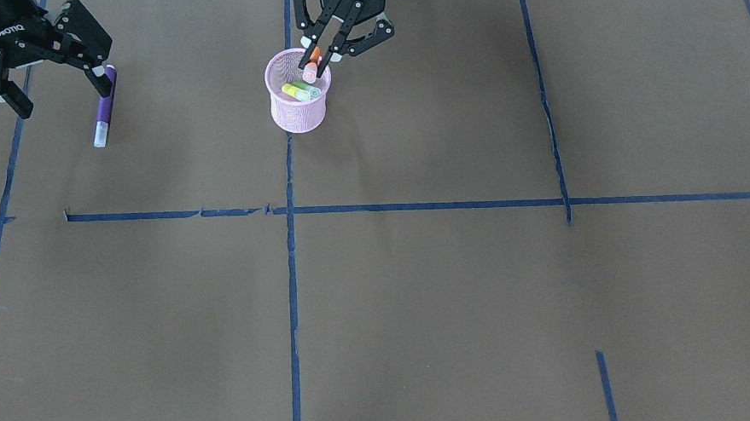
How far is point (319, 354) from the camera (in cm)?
75.6
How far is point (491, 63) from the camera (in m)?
0.956
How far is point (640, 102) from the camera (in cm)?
92.9
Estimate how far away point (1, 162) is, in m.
0.848
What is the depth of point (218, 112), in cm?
89.2
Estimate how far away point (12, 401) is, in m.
0.723
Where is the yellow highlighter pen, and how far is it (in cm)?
(303, 95), 79.2 cm
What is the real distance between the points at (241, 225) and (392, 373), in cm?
28.1
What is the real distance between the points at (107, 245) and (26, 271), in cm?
10.5
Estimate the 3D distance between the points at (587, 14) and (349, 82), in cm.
43.6
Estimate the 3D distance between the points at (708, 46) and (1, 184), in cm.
112.7
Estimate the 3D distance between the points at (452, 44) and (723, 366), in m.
0.585
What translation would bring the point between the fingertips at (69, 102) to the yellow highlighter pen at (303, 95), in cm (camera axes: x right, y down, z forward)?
23.7, -2.0, 17.5
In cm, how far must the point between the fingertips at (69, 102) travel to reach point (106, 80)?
5.8
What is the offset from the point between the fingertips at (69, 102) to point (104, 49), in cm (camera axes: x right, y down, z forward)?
5.8, -4.7, -5.6
